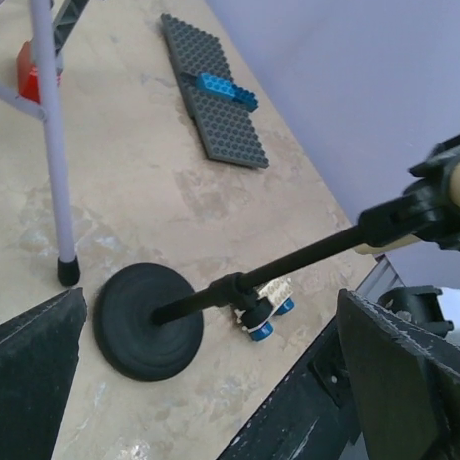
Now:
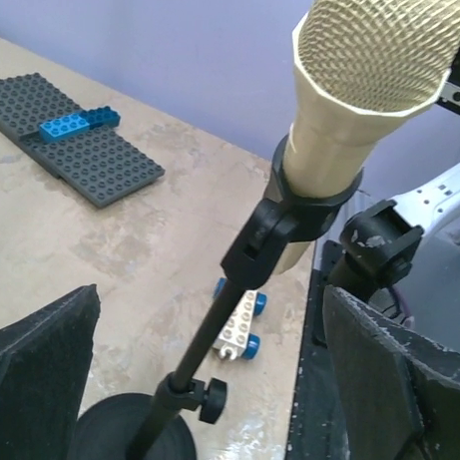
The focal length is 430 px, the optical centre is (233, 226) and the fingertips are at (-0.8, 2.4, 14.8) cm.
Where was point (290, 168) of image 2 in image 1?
out of view
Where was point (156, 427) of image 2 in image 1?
[186, 310]
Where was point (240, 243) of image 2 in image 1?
[389, 208]
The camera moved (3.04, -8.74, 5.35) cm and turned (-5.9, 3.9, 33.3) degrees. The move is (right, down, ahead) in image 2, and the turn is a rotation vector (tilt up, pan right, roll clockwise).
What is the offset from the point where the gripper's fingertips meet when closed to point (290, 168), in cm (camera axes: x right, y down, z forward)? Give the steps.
In image 1: out of view, so can't triangulate
Estimated depth ≈ 17.3 cm
Right of the camera = (x - centre x) · depth / focal length = (290 - 233) · 17.3 / 430 = 2.3 cm
Down from the camera = (y - centre y) · depth / focal length = (168 - 226) · 17.3 / 430 = -2.3 cm
From the fingertips = (right, down, depth) - fingertips = (2.3, -2.3, 17.3) - (-0.8, 2.4, 14.8) = (3.1, -4.7, 2.5) cm
Between the fingers? no
